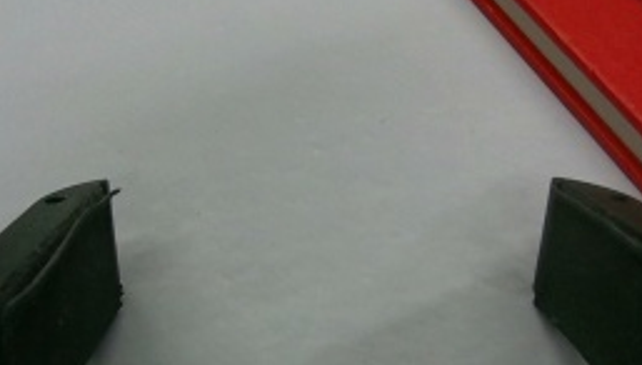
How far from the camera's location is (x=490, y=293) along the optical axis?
10.5 centimetres

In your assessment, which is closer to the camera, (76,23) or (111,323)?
(111,323)

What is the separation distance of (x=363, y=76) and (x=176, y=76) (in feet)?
0.143

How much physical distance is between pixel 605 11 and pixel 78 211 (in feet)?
0.387

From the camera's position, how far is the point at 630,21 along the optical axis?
0.124 meters

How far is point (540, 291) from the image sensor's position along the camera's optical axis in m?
0.102

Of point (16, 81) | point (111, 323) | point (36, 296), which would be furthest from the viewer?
point (16, 81)

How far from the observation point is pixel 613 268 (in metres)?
0.073

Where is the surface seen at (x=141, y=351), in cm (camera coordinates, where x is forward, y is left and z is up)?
(9.6, 3.2, -3.0)

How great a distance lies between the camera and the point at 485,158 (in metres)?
0.118

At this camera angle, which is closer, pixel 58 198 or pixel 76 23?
pixel 58 198

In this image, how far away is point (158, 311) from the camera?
3.90 inches

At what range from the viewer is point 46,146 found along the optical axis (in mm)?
113

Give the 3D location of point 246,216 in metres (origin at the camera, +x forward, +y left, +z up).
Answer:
(0.109, 0.015, -0.007)

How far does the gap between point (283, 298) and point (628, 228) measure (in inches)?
2.25

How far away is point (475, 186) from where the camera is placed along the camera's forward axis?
11.5 centimetres

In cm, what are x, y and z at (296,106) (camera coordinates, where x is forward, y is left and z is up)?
(12.2, 0.6, 1.7)

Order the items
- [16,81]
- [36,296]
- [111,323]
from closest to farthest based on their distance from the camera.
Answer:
[36,296] < [111,323] < [16,81]

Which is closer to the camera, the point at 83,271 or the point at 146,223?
the point at 83,271

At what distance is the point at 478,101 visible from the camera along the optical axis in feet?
0.411

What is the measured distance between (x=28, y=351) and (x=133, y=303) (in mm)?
37

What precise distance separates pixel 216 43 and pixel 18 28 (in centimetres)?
5.0

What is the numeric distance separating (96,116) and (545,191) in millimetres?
98
